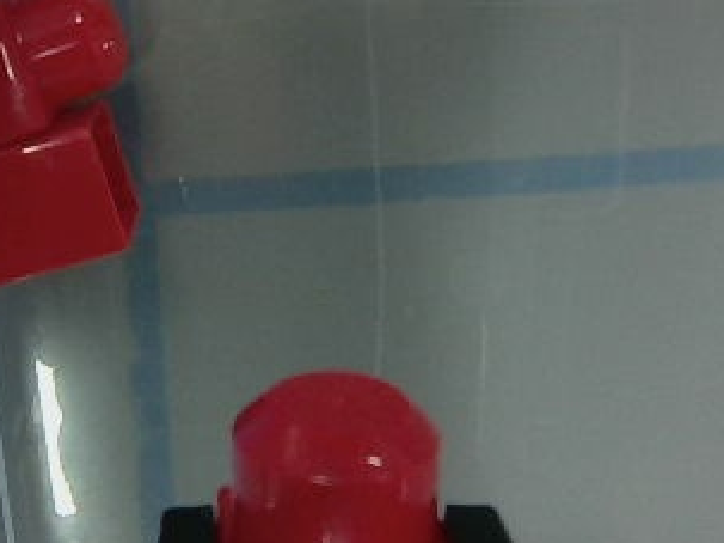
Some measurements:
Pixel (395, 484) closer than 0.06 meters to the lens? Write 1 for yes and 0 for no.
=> 0
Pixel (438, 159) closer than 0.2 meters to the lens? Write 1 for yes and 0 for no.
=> 0
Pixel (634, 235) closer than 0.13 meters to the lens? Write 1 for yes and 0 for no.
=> 0
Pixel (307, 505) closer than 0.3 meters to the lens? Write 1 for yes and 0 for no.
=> 1
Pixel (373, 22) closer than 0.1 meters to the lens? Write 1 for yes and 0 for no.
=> 0
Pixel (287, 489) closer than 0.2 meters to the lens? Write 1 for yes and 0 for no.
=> 1
